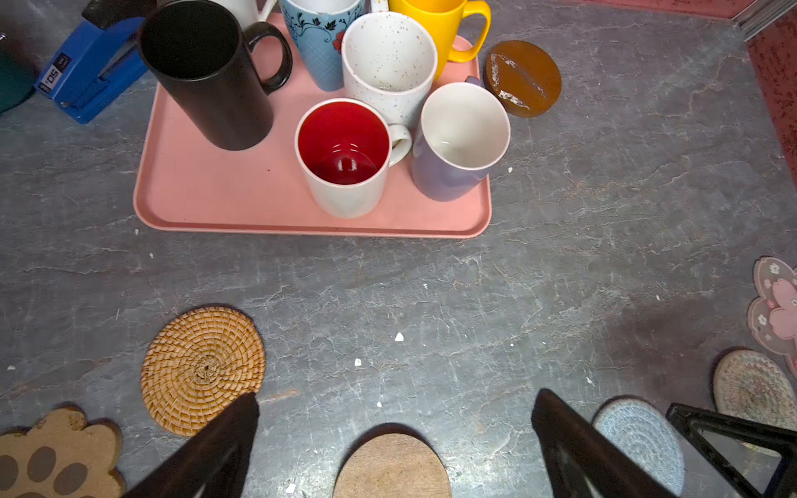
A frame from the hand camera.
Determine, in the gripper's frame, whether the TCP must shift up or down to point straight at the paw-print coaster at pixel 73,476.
Move down.
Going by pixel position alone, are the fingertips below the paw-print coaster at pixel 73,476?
No.
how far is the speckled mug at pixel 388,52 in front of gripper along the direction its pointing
That'd be 30 cm.
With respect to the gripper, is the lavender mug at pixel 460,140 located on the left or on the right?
Going by the photo, right.
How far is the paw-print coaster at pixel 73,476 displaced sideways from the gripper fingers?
27 cm left, more or less.
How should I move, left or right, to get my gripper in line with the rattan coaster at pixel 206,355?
The answer is left.
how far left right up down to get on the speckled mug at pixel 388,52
You'd go 0 cm left and 13 cm up.
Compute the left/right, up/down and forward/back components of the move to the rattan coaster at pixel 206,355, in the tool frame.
The gripper should go 18 cm left, 12 cm down and 14 cm forward.
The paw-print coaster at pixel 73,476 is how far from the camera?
That's 23 cm.
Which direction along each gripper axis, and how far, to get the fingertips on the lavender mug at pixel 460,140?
The TCP reaches the lavender mug at pixel 460,140 after a tool-frame translation of 8 cm right, 4 cm up and 29 cm forward.
